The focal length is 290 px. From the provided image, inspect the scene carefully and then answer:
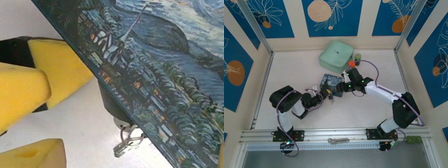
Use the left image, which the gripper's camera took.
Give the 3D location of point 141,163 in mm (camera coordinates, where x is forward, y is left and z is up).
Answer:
(224, -23, -59)

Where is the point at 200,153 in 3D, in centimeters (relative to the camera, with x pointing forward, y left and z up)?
(12.3, -3.8, -2.9)

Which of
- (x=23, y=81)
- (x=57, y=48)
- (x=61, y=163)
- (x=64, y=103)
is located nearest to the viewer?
(x=61, y=163)

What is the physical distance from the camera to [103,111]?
0.791ft

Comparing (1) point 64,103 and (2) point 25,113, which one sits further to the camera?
(1) point 64,103

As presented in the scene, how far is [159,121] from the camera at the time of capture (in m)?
0.133

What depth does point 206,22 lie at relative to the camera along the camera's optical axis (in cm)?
11.7

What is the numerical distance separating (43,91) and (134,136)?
10.0 cm

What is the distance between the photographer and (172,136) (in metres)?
0.130

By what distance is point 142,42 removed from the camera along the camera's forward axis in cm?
13.5

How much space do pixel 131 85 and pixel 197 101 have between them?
3.4 cm

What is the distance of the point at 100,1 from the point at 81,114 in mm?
129

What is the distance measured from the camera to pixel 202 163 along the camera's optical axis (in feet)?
0.405

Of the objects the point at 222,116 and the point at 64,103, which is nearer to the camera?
the point at 222,116

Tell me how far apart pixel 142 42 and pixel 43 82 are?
0.174 ft

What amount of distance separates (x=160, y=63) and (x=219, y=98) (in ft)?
0.099

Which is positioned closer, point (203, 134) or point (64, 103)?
point (203, 134)

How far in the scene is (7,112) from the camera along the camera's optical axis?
0.140m

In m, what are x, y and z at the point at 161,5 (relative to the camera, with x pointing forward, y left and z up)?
(0.128, -0.023, 0.036)

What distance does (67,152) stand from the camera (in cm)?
26.5

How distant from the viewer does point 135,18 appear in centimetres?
13.7

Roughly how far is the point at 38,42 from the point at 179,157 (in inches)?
5.71

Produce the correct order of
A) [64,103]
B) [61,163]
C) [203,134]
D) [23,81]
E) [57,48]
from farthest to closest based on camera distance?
[64,103]
[57,48]
[23,81]
[203,134]
[61,163]
